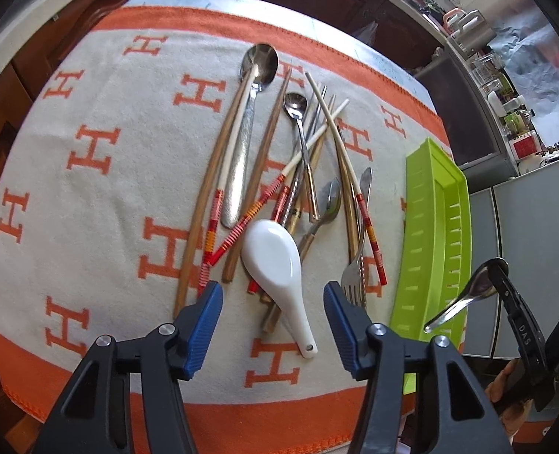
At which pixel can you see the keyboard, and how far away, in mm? This photo doesn't show any keyboard.
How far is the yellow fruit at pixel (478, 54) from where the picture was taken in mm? The camera can't see the yellow fruit from here.
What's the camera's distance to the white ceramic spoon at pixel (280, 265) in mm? 161mm from the camera.
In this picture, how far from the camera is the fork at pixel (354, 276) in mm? Looks like 189mm.
